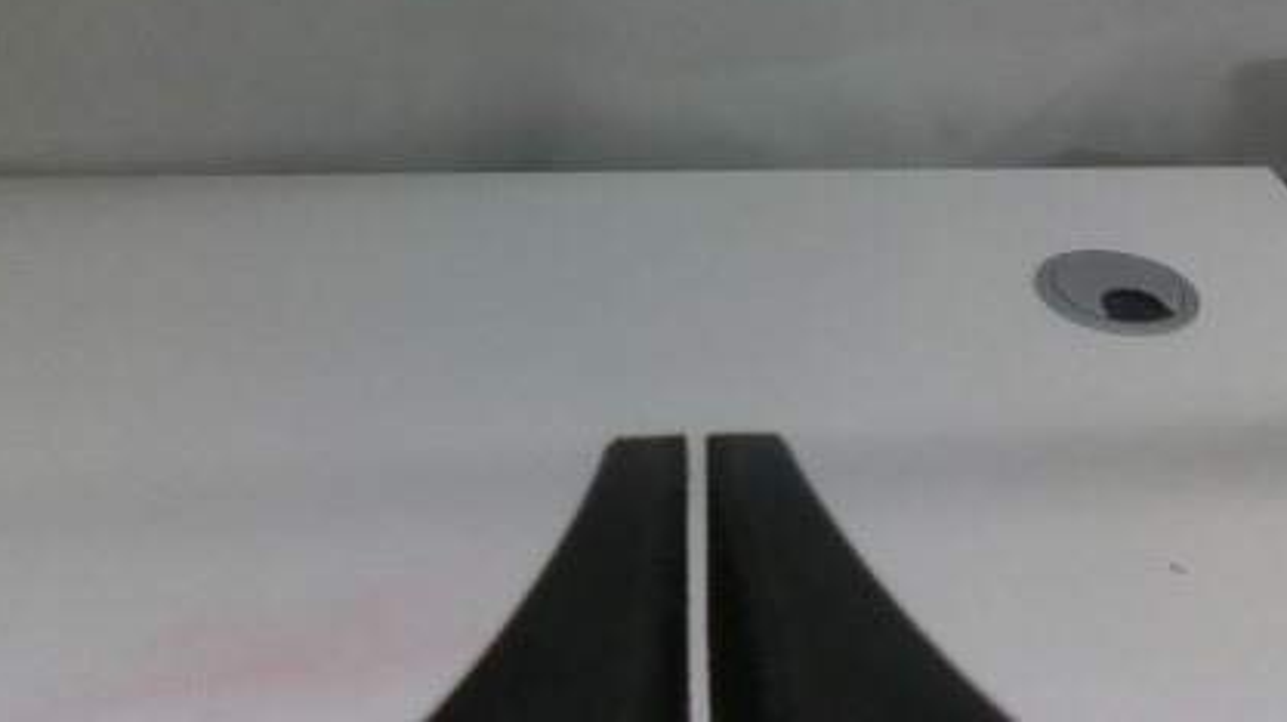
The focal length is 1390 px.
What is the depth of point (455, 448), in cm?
42.5
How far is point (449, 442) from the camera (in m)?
0.428
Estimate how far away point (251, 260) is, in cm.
52.6
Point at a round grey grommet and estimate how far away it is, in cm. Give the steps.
Position in the image: (1115, 291)
Edges: (1035, 279), (1199, 306)
Size in the image = sqrt((1199 - 1035)^2 + (306 - 279)^2) = 166 px
Real size: about 5.8 cm
Distance = focal length * real size / size in the image = 1390 * 5.8 / 166 = 48.6 cm
